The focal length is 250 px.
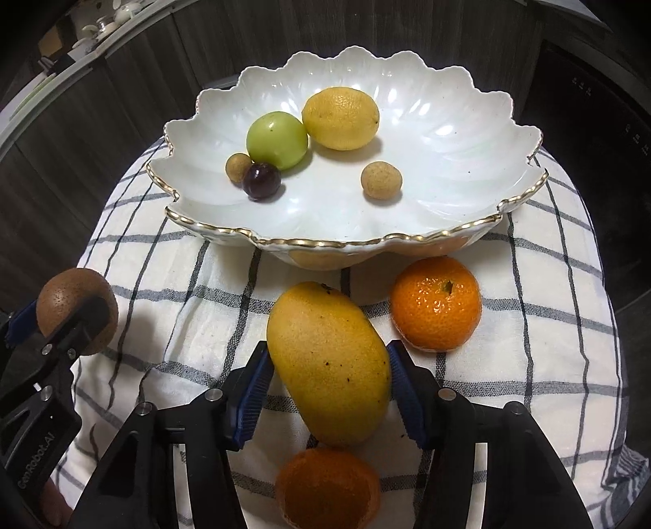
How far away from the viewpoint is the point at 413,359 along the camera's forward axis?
0.409 feet

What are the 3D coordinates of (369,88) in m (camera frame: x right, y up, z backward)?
(0.044, 0.212, -0.214)

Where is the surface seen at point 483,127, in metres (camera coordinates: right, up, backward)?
(0.131, 0.131, -0.154)

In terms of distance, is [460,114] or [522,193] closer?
[522,193]

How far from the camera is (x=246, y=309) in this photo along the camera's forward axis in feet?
0.475

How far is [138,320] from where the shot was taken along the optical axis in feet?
0.483

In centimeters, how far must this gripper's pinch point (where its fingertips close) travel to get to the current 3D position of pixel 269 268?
6.4

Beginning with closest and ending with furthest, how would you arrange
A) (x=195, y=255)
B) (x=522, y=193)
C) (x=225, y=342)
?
(x=522, y=193), (x=225, y=342), (x=195, y=255)

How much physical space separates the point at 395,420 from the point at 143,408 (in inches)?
4.47

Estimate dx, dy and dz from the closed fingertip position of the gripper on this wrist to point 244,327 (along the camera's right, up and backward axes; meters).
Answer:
(-0.051, 0.009, -0.011)

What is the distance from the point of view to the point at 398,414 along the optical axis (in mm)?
112

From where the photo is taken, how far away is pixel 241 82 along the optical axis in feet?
0.629

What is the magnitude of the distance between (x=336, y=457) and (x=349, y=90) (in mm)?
225

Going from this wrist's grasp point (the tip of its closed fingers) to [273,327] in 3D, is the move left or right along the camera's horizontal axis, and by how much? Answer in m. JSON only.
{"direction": "left", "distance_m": 0.026}

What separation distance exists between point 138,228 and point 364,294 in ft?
0.727

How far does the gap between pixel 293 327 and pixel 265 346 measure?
0.068 ft

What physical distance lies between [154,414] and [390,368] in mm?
96

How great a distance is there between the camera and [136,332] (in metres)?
0.143

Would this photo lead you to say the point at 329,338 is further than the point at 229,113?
No

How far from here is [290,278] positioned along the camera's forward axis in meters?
0.151

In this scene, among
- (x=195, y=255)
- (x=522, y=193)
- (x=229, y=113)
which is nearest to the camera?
(x=522, y=193)

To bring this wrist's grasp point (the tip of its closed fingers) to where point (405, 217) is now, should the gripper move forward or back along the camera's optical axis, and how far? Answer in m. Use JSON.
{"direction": "forward", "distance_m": 0.024}

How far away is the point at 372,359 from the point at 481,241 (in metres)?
0.118

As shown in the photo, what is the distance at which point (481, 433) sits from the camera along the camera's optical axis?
0.059 m

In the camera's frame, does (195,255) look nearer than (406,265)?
No

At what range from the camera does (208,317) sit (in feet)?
0.473

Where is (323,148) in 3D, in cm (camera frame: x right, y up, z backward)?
(-0.5, 11.3, -19.4)
